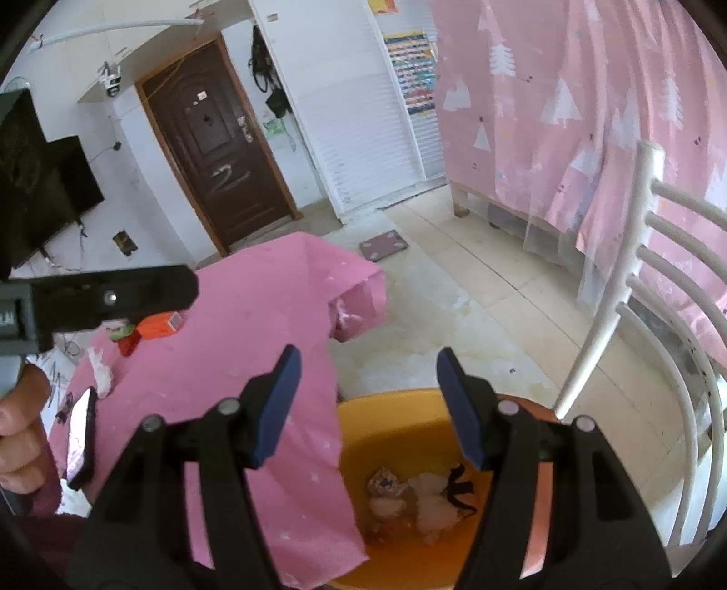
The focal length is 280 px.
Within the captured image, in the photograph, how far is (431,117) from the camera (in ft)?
6.034

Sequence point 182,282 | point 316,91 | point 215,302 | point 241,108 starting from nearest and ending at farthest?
point 182,282
point 215,302
point 316,91
point 241,108

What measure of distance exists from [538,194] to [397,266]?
816 mm

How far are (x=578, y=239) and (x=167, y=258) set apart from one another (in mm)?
2708

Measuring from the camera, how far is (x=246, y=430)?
2.53 inches

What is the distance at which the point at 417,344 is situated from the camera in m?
1.085

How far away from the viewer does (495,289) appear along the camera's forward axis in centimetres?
115.8

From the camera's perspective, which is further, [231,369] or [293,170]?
[293,170]

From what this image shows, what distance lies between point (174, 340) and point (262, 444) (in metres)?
0.299

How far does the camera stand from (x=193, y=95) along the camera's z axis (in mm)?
1641

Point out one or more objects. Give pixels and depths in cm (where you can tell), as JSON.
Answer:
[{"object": "dark maroon sleeve", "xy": [54, 531]}, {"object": "orange basin", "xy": [391, 409], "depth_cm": 28.4}]

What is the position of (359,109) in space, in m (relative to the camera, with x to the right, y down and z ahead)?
(-0.062, -1.222, 1.650)

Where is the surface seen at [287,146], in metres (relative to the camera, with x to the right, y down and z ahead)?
(-0.706, -1.227, 2.160)

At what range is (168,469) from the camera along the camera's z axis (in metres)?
0.047

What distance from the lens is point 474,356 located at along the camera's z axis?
3.143 ft

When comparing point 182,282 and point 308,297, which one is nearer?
point 182,282

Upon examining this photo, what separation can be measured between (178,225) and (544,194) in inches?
111.07

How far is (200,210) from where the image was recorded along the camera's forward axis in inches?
85.84
